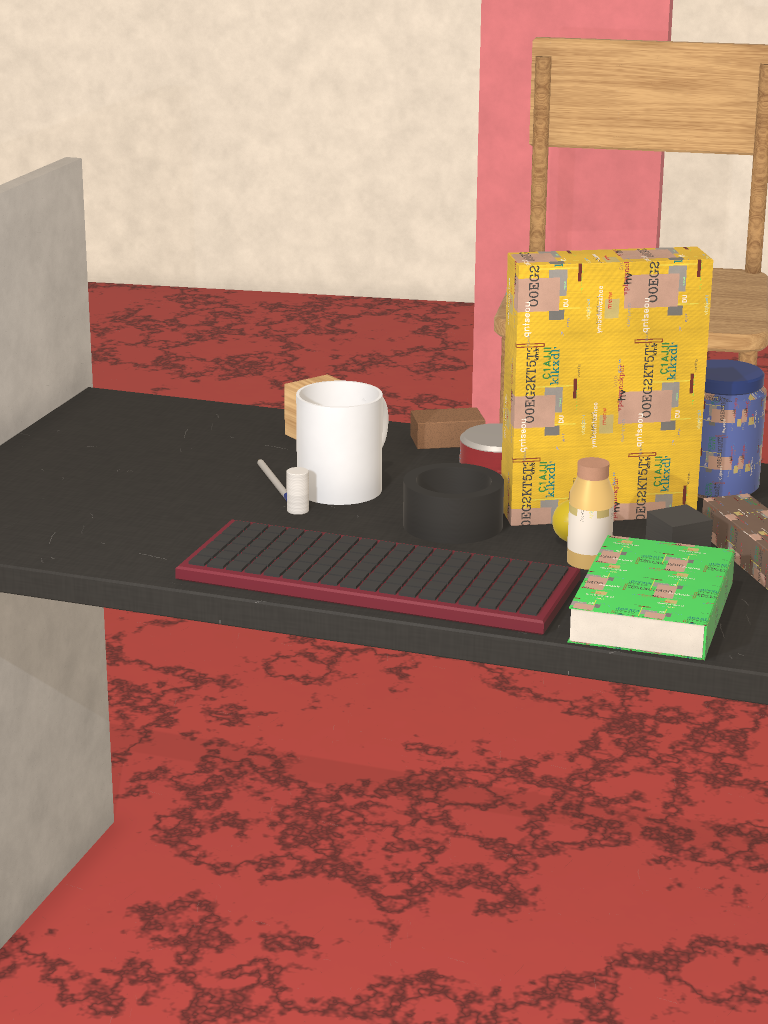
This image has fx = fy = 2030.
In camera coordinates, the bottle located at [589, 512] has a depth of 1.92m.
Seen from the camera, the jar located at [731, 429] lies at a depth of 2.08m.
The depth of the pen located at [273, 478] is 2.15m.
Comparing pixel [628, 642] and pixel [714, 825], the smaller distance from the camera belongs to pixel [628, 642].
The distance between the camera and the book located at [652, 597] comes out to 1.80m.
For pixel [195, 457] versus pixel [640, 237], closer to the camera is pixel [195, 457].
